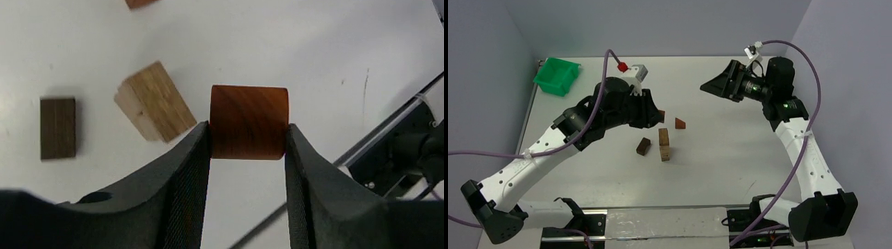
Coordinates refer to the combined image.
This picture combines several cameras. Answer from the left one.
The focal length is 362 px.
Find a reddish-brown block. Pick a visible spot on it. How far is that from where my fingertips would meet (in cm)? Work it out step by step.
Where the fingertips would meet: pixel (248, 126), depth ≈ 14.9 cm
Reddish-brown block: pixel (249, 116), depth ≈ 13.8 cm
Forward = object depth - fingertip depth = 13.8 - 14.9 = -1.1 cm
Right of the fingertips ≈ 0.1 cm
Down from the fingertips ≈ -0.5 cm
Straight-line distance = √(forward² + right² + down²) = √((-1.1)² + 0.1² + (-0.5)²) = 1.2 cm
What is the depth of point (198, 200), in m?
0.118
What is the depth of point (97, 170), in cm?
37.9
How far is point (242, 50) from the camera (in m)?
0.472
